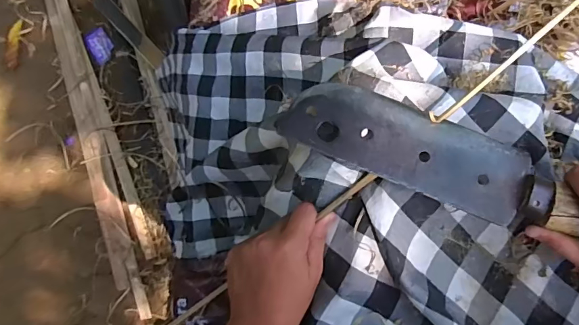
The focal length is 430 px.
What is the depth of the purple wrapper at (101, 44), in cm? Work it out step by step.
Opposite edges: (90, 31), (108, 62)
Real span ≈ 9.0 cm
Apparent span = √((108 − 90)² + (62 − 31)²) = 36 px
Depth = focal length × real span / apparent span = 430 × 9.0 / 36 = 107.5 cm
